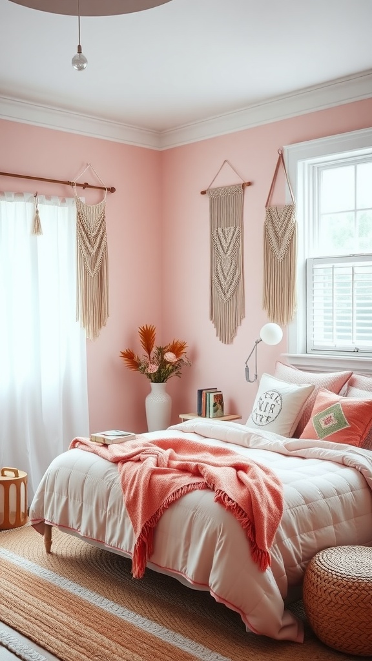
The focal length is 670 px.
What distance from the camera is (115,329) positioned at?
209 inches

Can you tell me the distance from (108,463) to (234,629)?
103 centimetres

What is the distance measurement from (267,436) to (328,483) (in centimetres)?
76

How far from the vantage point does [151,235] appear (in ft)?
18.5

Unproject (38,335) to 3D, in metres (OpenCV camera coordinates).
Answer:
(-1.05, 0.03, 4.74)

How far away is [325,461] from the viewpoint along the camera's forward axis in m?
3.40

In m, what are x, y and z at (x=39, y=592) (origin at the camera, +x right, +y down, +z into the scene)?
(-0.69, 1.24, 3.15)

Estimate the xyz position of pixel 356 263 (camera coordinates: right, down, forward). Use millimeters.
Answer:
(1133, -444, 4422)

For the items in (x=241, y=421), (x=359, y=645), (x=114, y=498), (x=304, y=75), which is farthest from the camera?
(x=241, y=421)

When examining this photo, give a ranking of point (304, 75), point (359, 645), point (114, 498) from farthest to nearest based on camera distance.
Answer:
point (304, 75) > point (114, 498) > point (359, 645)

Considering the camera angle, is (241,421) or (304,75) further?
(241,421)

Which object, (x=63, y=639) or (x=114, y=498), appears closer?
(x=63, y=639)

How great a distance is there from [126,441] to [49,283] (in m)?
1.61

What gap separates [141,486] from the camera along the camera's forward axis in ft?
9.93

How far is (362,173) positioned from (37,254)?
7.52 feet

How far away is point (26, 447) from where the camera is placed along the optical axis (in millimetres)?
4676

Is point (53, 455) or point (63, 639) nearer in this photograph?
point (63, 639)

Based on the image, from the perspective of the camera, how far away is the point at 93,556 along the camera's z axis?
3.64 m

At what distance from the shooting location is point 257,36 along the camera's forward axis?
360 centimetres

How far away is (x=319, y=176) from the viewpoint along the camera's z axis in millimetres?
4629

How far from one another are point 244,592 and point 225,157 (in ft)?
11.3

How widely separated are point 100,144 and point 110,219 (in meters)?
0.59

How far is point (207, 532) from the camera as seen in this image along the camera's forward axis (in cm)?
272
